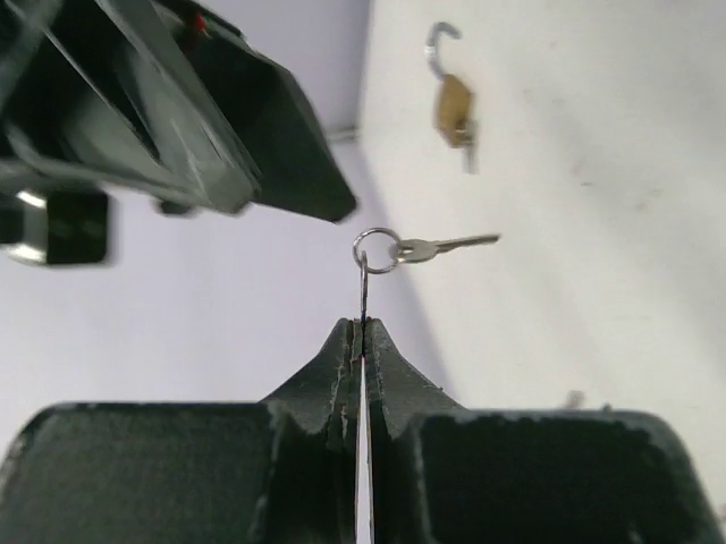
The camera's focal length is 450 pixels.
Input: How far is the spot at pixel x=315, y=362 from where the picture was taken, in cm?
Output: 10.3 centimetres from the camera.
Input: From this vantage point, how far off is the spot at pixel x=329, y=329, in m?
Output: It's roughly 0.788 metres from the lens.
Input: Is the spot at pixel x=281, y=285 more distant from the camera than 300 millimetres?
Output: yes
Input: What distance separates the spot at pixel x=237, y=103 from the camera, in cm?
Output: It's about 20.0 centimetres away.
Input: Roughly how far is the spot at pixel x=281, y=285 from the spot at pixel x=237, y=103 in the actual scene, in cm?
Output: Approximately 63.0 centimetres.
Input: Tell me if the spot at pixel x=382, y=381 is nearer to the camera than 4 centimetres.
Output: no
